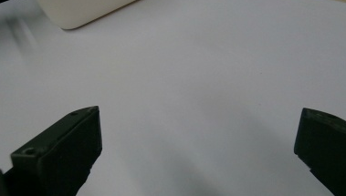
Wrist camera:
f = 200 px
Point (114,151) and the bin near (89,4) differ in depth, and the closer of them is point (114,151).
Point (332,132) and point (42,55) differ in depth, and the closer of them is point (332,132).
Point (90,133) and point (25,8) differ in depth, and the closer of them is point (90,133).
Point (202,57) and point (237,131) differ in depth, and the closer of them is point (237,131).
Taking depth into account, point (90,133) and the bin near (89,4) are 327 mm apart.
